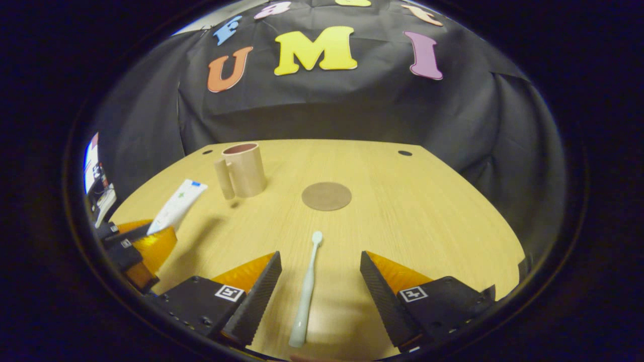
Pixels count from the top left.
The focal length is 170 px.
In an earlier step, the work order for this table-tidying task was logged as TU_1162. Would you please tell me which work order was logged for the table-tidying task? The work order was logged as TU_1162.
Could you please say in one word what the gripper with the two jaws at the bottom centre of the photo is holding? Nothing
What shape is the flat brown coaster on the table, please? The coaster is round.
Tell me the distance from the viewpoint to the coaster at pixel (326, 195). Roughly is fine. Write numbers in words. thirty-one centimetres
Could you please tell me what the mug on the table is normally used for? Drinking hot beverages
Distance of the desktop at pixel (427, 210) from the lens? Roughly is fine. Write numbers in words. twenty-six centimetres
